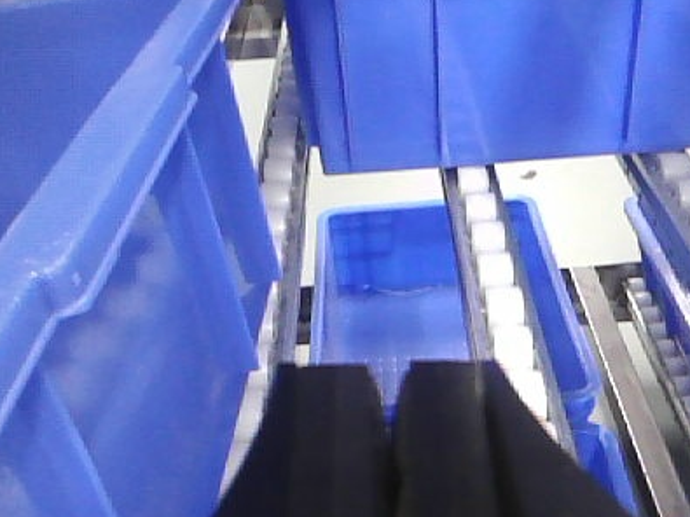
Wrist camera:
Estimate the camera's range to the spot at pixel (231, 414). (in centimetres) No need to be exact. 41 centimetres
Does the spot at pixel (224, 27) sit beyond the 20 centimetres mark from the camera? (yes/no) yes
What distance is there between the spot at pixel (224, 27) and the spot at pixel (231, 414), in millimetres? 179 millimetres
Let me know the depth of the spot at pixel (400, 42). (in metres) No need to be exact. 0.58 metres
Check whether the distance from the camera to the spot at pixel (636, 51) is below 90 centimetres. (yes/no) yes
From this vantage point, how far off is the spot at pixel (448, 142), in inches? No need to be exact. 25 inches
